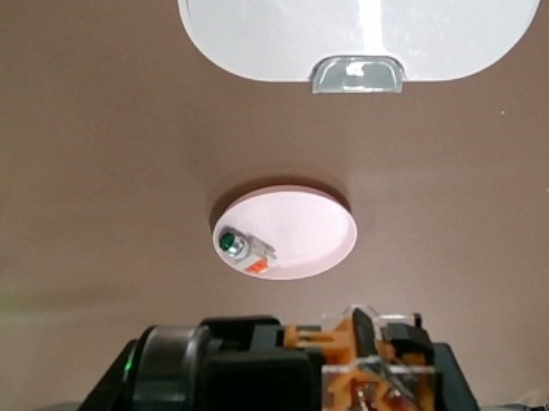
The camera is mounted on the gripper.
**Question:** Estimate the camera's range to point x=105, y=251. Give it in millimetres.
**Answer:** 818mm

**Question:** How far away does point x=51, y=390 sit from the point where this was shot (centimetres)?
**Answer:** 113.0cm

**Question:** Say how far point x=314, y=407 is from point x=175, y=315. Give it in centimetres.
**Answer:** 85.2cm

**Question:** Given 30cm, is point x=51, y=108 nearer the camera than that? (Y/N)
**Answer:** N

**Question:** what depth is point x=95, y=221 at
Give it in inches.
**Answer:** 30.3in

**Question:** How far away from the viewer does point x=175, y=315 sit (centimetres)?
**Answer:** 95.0cm

